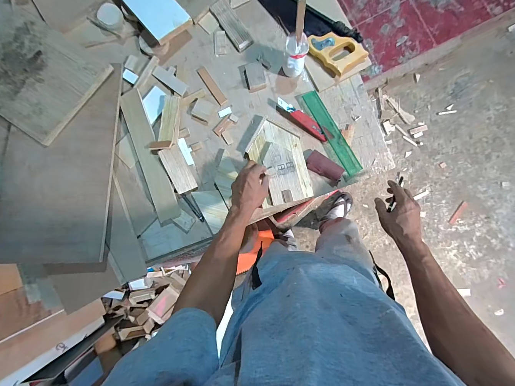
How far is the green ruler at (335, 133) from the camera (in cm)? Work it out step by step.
Edge pixels: (307, 92), (356, 173)
Actual size ≈ 26.0 cm
Size in pixels = √((356 - 307)² + (173 - 92)²) = 95 px
Focal length ≈ 220 px
Depth = focal length × actual size / size in pixels = 220 × 26.0 / 95 = 60.2 cm
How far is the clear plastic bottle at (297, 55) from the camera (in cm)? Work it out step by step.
Edge pixels: (302, 32), (296, 77)
Actual size ≈ 11.6 cm
Size in pixels = √((302 - 296)² + (77 - 32)²) = 45 px
Depth = focal length × actual size / size in pixels = 220 × 11.6 / 45 = 56.7 cm
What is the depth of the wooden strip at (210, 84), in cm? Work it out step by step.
Edge pixels: (199, 68), (224, 104)
Actual size ≈ 12.9 cm
Size in pixels = √((224 - 199)² + (104 - 68)²) = 44 px
Depth = focal length × actual size / size in pixels = 220 × 12.9 / 44 = 64.5 cm
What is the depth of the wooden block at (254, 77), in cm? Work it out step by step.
Edge pixels: (251, 62), (258, 91)
Actual size ≈ 8.2 cm
Size in pixels = √((258 - 251)² + (91 - 62)²) = 30 px
Depth = focal length × actual size / size in pixels = 220 × 8.2 / 30 = 60.1 cm
